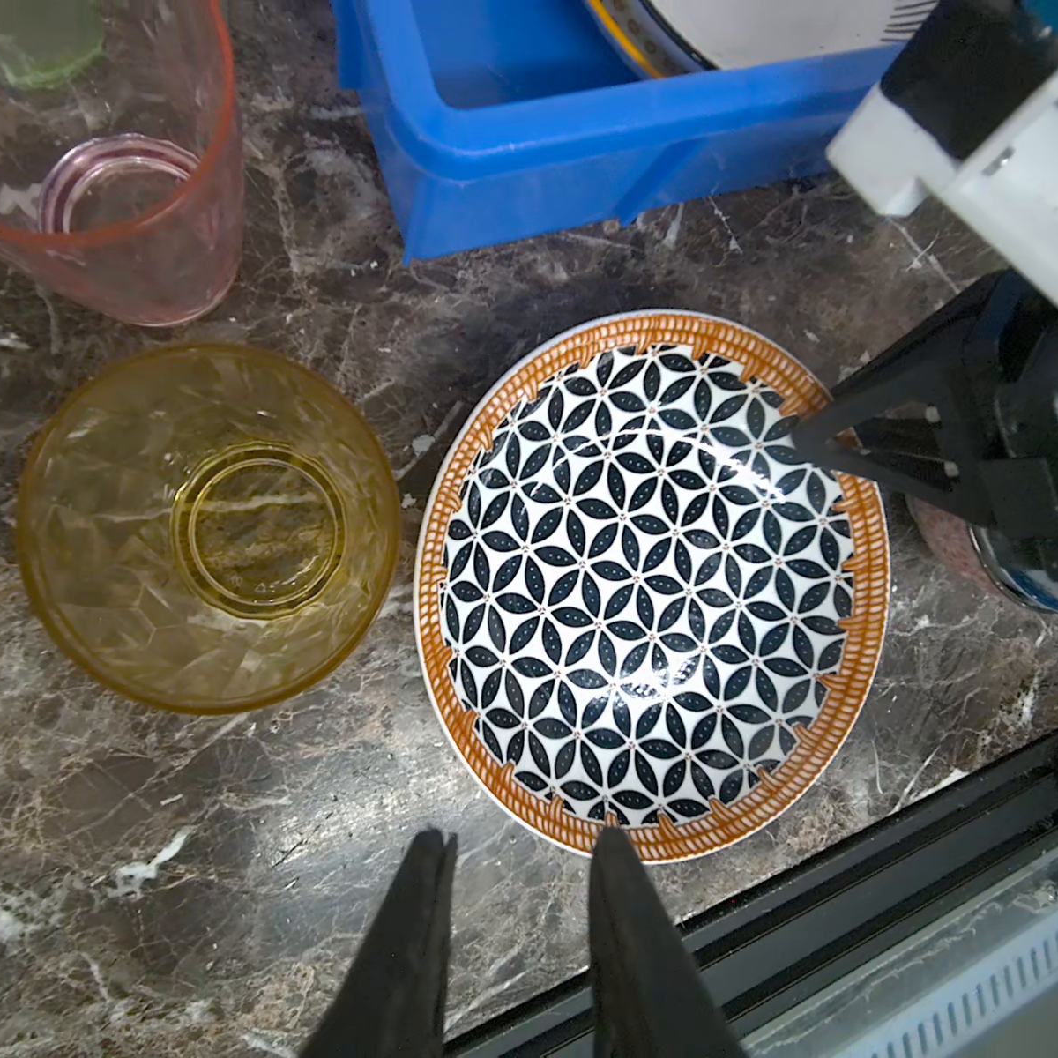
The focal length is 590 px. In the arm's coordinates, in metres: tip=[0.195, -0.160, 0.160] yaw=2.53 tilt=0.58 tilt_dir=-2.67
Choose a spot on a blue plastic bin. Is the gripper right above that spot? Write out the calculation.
Blue plastic bin: pixel (522, 134)
Where the gripper would land: (399, 678)
Error right in the image ≈ 0.019 m
Error up in the image ≈ 0.150 m
Image right, in the arm's axes = (cos(yaw), sin(yaw)) = (cos(2.53), sin(2.53)) = (-0.819, 0.574)
Image up, in the arm's axes = (-sin(yaw), cos(yaw)) = (-0.574, -0.819)
Move = error right · image right + error up · image up = 0.019 · (-0.819, 0.574) + 0.150 · (-0.574, -0.819) = (-0.102, -0.112) m
Target = tip + move = (0.195, -0.160) + (-0.102, -0.112) = (0.093, -0.272) m
Length of the move = √((-0.102)² + (-0.112)²) = 0.151 m
Lined up (within 0.02 m)? 0.151 ≥ 0.02, so no
